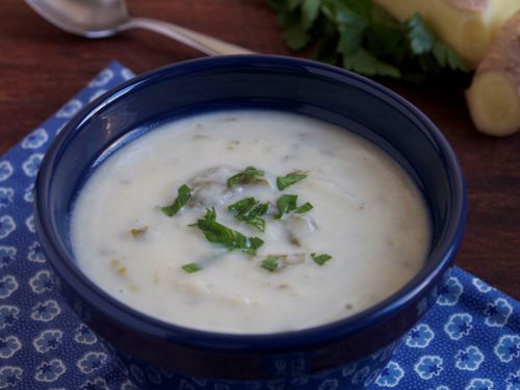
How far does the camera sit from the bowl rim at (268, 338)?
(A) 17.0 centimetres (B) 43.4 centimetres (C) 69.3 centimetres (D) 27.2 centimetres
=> (B)
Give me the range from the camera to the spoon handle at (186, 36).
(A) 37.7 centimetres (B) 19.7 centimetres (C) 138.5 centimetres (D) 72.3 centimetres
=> (D)
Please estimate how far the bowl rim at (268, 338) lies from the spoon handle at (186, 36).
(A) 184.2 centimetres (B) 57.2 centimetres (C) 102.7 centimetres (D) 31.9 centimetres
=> (D)
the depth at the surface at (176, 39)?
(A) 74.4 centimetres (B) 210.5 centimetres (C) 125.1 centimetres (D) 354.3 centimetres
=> (A)
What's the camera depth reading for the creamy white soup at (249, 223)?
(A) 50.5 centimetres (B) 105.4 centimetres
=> (A)
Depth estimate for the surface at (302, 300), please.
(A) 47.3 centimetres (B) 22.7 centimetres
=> (A)
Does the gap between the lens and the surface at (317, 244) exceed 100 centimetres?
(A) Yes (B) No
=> (B)
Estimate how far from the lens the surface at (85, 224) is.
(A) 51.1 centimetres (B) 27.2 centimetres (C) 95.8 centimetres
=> (A)
